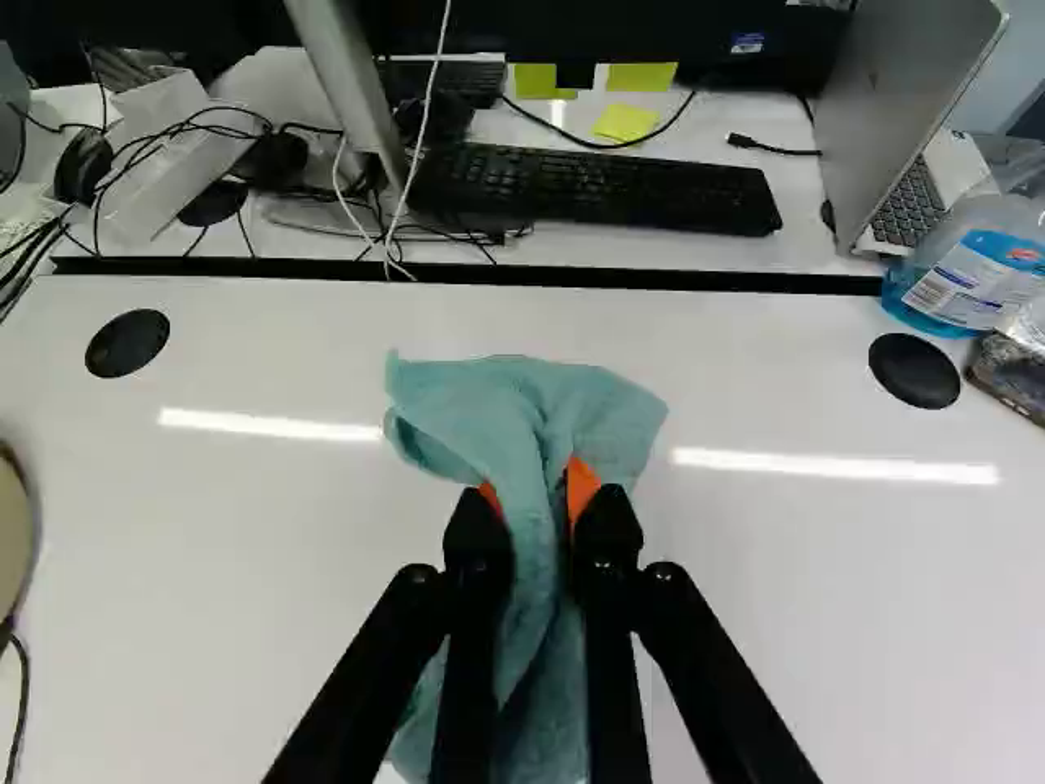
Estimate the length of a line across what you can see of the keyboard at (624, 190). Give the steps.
Real size ≈ 43.4 cm
Edge pixels: (416, 180), (773, 198)
Size in pixels = √((773 - 416)² + (198 - 180)²) = 357 px
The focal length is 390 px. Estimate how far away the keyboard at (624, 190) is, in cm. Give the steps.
Distance from the camera = focal length × real size / size in pixels = 390 × 43.4 / 357 = 47.4 cm
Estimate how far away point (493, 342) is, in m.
0.413
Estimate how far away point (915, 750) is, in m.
0.257
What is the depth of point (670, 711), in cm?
27.0
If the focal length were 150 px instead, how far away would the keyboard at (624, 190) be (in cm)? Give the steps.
Distance from the camera = focal length × real size / size in pixels = 150 × 43.4 / 357 = 18.2 cm
